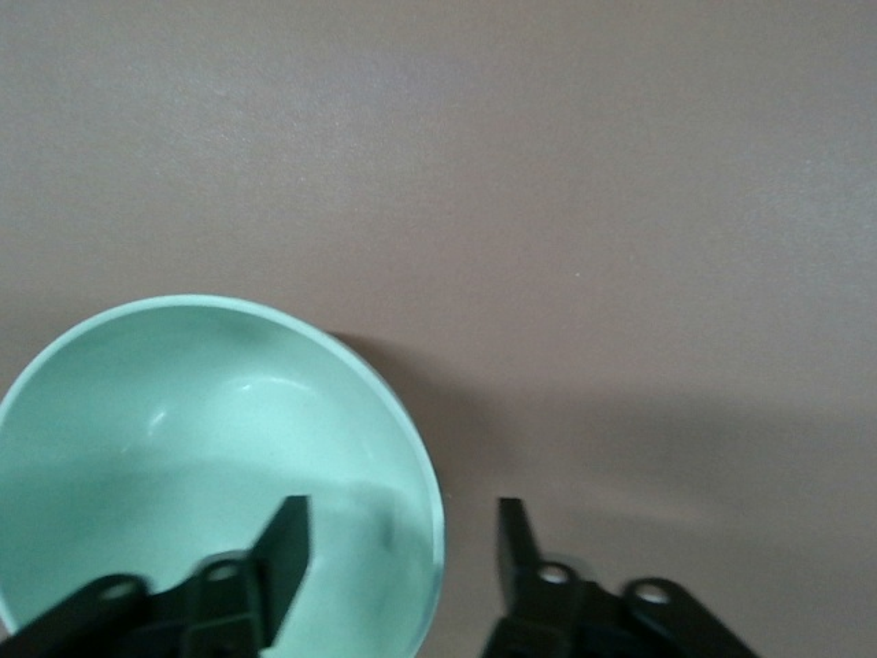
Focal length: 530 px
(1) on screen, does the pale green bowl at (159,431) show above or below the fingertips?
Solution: Above.
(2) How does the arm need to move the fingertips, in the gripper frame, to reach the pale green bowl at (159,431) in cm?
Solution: 8.8 centimetres to the left, 2.2 centimetres up and 2.5 centimetres forward.
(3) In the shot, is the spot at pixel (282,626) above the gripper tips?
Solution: No.
